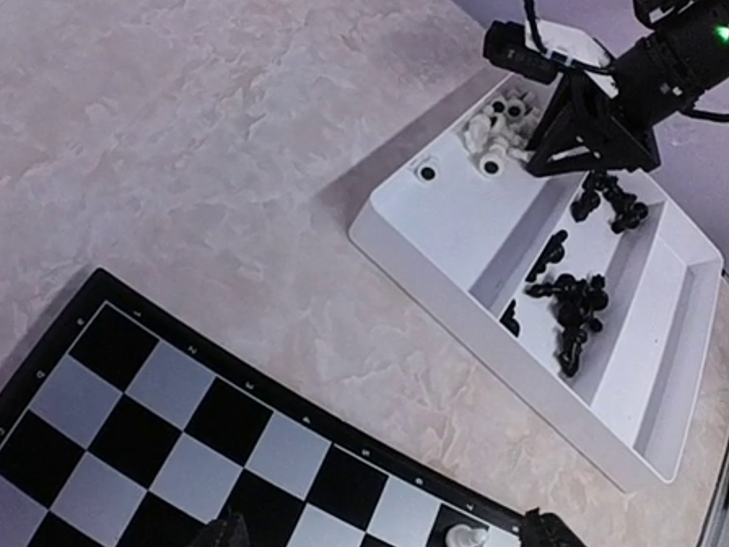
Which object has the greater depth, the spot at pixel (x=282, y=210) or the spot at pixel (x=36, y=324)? the spot at pixel (x=282, y=210)
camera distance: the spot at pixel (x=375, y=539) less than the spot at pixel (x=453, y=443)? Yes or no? yes
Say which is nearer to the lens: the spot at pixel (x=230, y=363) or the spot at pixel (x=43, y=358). the spot at pixel (x=43, y=358)
